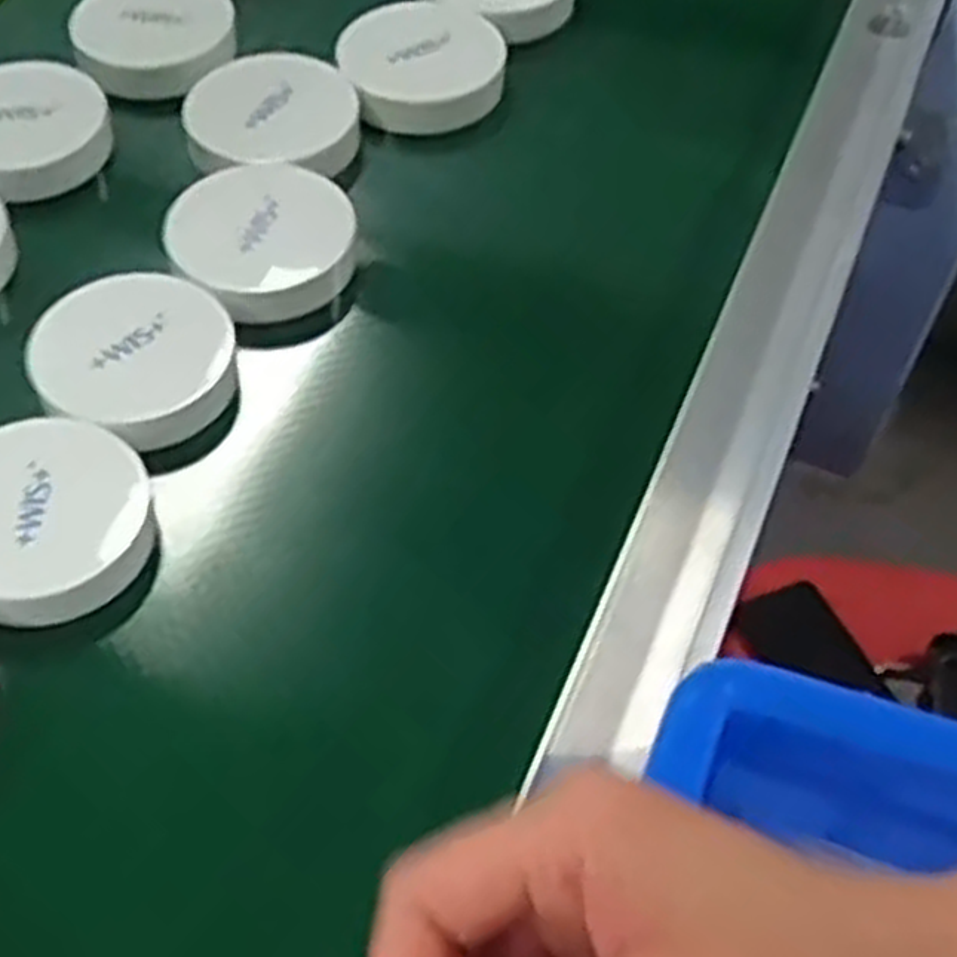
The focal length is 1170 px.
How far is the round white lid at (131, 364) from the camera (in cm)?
44.9
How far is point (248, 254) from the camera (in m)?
0.477
